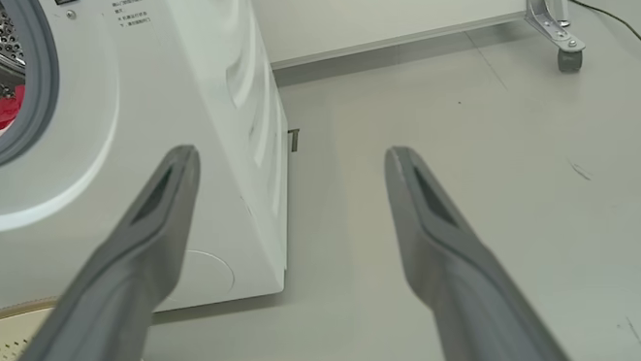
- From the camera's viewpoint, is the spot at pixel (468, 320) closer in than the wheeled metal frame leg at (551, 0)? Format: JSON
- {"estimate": true}
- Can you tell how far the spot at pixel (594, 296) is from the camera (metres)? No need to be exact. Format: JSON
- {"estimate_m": 0.59}
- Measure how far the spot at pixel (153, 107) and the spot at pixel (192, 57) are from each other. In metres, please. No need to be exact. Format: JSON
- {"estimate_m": 0.07}
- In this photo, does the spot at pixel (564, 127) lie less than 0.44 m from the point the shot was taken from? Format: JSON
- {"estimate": false}
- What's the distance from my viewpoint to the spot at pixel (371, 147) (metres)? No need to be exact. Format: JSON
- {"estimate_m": 0.92}
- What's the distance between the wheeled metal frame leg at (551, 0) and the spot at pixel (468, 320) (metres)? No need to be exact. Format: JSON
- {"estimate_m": 1.14}
